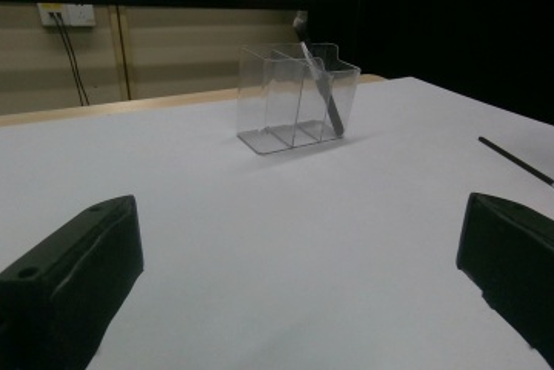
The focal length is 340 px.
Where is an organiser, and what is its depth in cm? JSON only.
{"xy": [296, 80], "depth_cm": 33.1}
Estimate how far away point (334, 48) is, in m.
0.396
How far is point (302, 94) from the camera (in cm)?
34.4
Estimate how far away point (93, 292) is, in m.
0.068
